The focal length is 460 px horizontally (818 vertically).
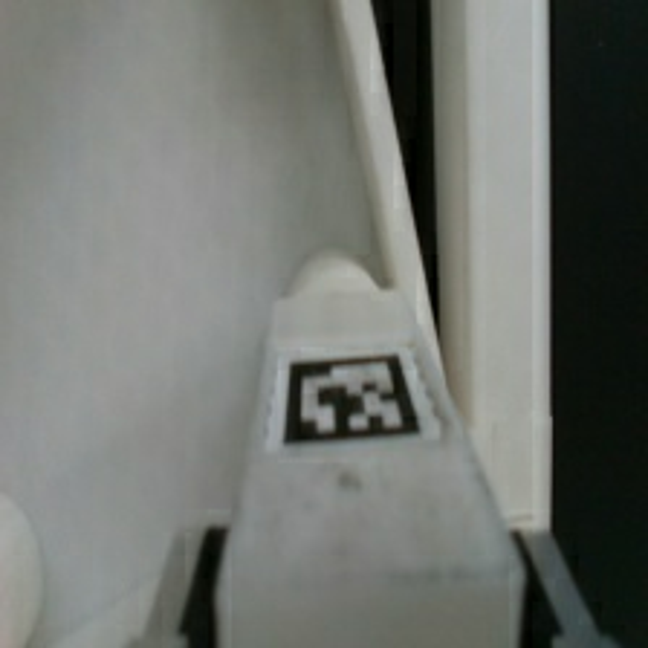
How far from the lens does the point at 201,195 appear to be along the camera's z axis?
133 millimetres

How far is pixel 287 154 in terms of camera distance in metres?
0.133

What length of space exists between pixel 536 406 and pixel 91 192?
4.95 inches

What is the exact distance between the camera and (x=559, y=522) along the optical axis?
15.1 cm

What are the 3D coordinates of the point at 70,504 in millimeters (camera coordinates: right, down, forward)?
(-79, 32, 141)

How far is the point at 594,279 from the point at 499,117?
59 millimetres

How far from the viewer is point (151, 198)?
0.132 metres

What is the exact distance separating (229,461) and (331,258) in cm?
4.8

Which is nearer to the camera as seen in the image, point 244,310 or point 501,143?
point 501,143

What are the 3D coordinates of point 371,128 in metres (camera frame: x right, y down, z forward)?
(0.012, -0.029, 0.125)

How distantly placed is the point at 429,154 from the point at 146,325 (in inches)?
3.48

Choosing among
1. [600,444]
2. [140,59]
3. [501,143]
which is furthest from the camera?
[600,444]

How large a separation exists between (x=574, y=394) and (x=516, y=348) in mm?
47

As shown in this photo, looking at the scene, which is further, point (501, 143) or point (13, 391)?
point (13, 391)

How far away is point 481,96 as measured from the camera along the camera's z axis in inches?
4.23

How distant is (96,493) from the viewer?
0.461ft

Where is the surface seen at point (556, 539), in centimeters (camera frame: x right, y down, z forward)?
(7.5, 4.1, 15.1)

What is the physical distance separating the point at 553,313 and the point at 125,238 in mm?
131

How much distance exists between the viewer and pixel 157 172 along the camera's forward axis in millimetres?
132

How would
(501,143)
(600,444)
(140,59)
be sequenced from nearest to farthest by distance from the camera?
1. (501,143)
2. (140,59)
3. (600,444)

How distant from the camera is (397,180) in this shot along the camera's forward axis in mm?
126

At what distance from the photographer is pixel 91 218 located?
0.434 ft
